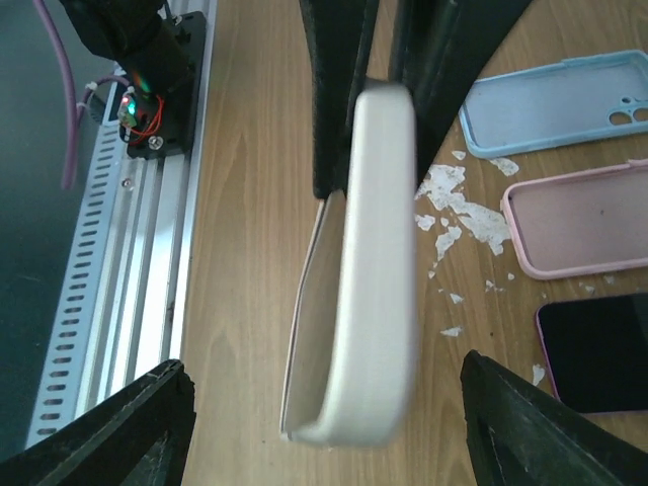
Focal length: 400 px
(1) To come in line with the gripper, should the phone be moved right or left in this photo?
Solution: left
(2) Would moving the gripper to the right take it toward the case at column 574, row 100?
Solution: yes
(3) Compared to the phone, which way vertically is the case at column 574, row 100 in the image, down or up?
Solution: up
